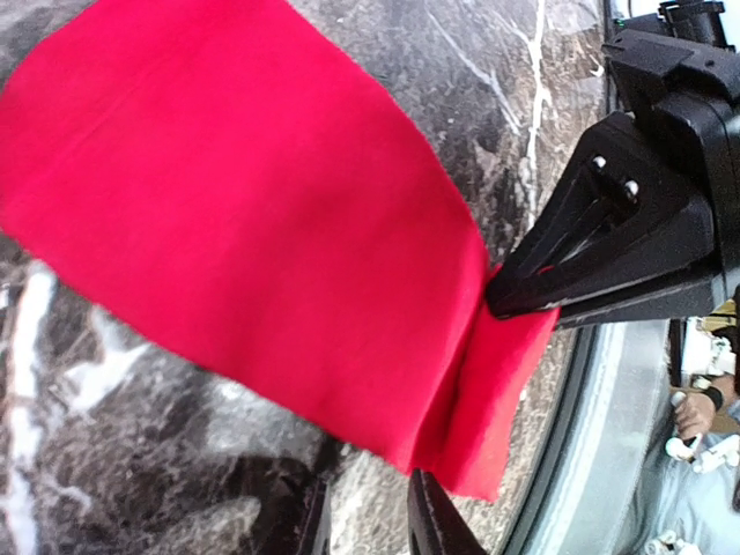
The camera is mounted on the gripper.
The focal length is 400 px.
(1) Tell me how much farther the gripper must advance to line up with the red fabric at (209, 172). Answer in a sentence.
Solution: The fingertips would draw level with the red fabric after a forward move of 0.016m.
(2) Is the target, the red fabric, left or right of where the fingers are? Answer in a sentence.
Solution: Aligning the TCP with the red fabric requires a shift to the left.
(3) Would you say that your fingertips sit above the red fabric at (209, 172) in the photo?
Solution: No.
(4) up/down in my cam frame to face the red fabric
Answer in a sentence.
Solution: In the gripper's camera frame, the direction toward the red fabric is up.
